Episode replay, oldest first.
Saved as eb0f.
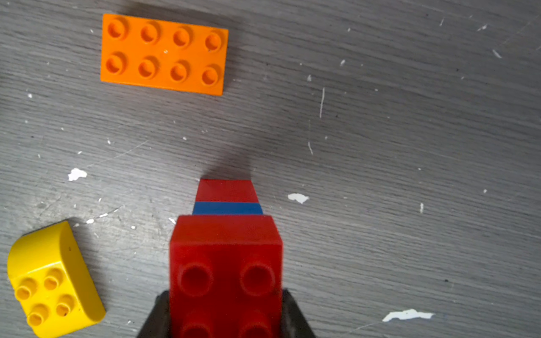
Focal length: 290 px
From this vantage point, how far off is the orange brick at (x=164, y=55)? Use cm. 13.1 cm
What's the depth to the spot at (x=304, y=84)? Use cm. 16.5 cm
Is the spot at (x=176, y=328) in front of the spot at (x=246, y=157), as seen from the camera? yes
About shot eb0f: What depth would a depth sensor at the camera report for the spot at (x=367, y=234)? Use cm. 19.2 cm
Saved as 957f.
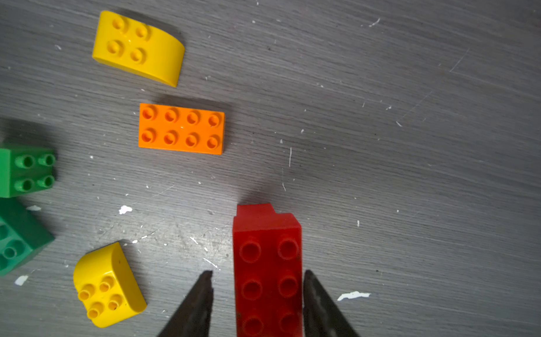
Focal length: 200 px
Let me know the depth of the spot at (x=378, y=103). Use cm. 18.2 cm
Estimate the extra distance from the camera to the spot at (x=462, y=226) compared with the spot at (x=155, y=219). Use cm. 3.9 cm
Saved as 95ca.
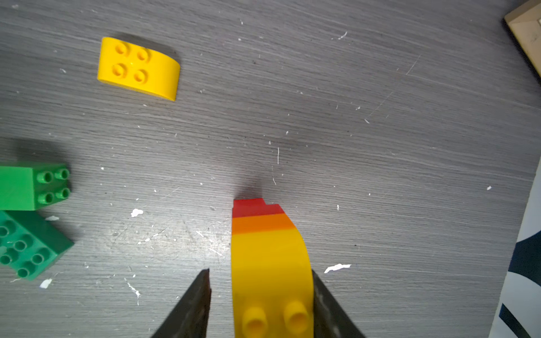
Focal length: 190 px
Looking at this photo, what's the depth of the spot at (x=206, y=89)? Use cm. 18.2 cm
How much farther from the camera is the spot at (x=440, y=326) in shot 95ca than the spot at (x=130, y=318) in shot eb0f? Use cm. 8.4 cm
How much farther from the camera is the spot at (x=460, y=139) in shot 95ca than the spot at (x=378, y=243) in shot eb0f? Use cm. 3.7 cm
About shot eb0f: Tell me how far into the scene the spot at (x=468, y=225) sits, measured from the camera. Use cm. 20.2 cm
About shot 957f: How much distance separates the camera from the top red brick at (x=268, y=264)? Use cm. 8.8 cm
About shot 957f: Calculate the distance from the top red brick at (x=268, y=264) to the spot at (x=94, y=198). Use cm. 16.4 cm
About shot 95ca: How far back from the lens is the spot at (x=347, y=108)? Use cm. 20.5 cm
